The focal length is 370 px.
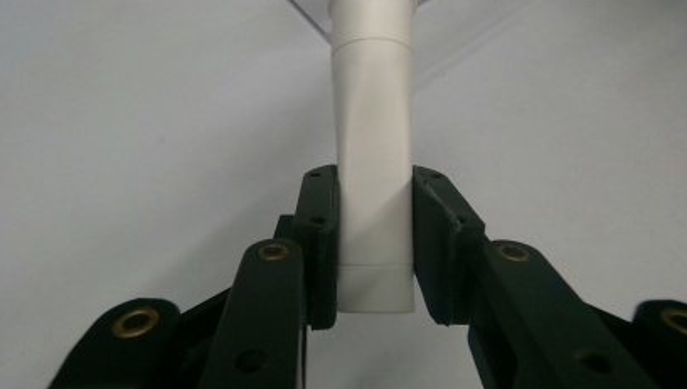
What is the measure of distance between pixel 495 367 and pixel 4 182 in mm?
186

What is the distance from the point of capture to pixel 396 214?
0.093 meters

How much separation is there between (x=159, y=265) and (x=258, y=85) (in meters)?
0.094

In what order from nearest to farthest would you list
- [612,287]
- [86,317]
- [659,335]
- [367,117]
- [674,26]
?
[659,335] < [367,117] < [86,317] < [612,287] < [674,26]

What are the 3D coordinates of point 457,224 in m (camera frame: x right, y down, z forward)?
(0.024, 0.006, 0.076)

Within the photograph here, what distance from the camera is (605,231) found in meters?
0.172

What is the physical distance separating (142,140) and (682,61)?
310mm

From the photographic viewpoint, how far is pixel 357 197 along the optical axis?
0.092m

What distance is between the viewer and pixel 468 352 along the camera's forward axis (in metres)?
0.143

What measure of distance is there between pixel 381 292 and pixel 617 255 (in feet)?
0.459

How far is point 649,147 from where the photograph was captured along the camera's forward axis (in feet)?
0.636

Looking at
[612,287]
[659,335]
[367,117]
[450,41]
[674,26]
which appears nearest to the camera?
[659,335]

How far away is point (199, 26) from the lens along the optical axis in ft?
0.615

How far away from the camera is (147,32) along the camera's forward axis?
0.182 meters

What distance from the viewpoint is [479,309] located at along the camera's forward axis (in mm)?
73

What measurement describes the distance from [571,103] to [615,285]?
0.099 meters

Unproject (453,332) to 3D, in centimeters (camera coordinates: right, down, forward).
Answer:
(4.4, 5.5, 14.5)

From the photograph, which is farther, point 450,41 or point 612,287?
point 450,41

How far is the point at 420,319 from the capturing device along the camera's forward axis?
0.480ft

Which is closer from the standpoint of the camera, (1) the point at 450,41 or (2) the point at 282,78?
(2) the point at 282,78

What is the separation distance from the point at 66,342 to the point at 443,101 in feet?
0.622

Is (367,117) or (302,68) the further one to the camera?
(302,68)

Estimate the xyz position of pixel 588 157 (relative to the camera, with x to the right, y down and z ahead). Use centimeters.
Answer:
(12.7, -1.9, 18.6)
